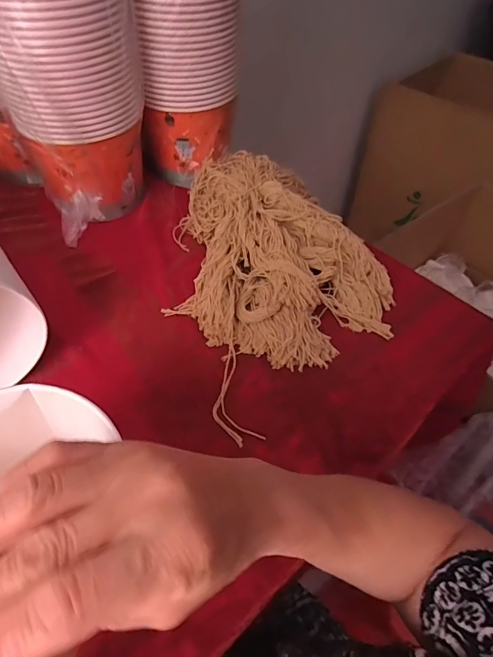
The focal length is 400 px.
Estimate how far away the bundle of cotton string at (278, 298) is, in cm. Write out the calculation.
Edge pixels: (195, 175), (338, 354)
Real span ≈ 29.5 cm
Apparent span = √((338 − 195)² + (354 − 175)²) = 229 px
Distance from the camera = focal length × real span ÷ apparent span = 400 × 29.5 ÷ 229 = 51.5 cm
